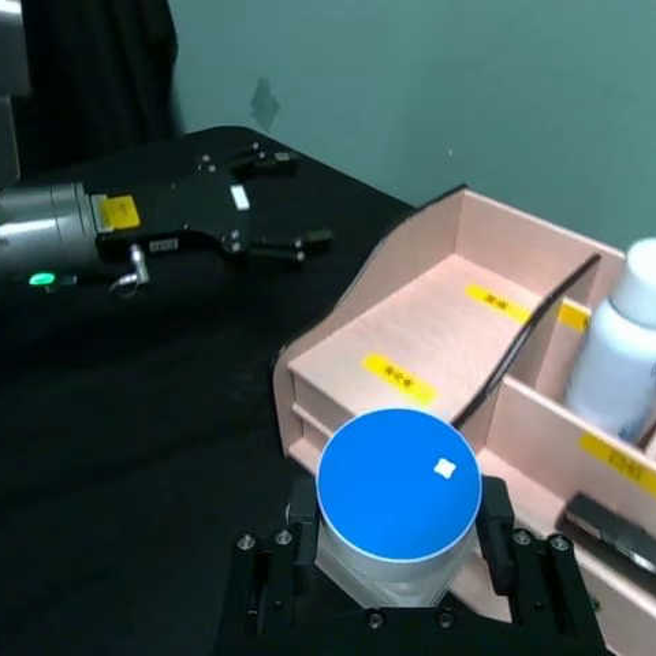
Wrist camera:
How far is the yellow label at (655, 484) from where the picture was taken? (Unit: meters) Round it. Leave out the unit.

0.25

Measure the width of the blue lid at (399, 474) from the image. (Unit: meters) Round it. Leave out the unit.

0.05

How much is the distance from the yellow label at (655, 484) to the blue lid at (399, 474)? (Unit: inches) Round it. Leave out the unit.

6

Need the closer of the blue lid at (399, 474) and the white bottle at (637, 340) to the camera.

blue lid

